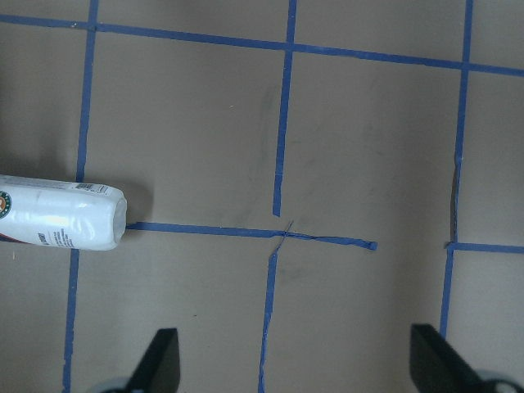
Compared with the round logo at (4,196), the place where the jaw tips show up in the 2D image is lower.
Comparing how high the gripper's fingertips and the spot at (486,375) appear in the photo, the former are higher.
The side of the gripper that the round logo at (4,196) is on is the left.
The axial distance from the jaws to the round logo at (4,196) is 0.23 m.
